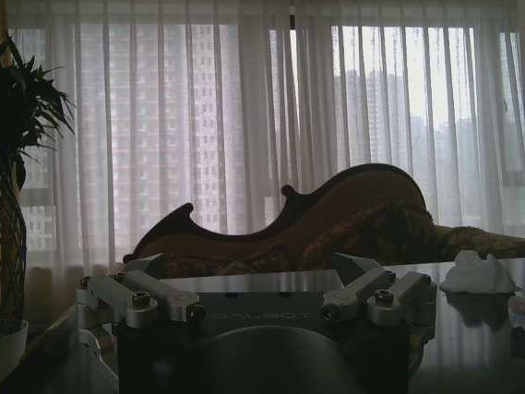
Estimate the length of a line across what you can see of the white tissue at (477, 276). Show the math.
Real span ≈ 6.0 cm
Opposite edges: (477, 254), (477, 292)
Apparent span = 292 - 254 = 38 px
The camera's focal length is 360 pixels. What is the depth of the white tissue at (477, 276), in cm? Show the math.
Depth = focal length × real span / apparent span = 360 × 6.0 / 38 = 56.8 cm
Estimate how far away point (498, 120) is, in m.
2.77
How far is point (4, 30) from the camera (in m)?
2.31
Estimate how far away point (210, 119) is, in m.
2.54
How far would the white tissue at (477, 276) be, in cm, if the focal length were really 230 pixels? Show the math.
Depth = focal length × real span / apparent span = 230 × 6.0 / 38 = 36.3 cm
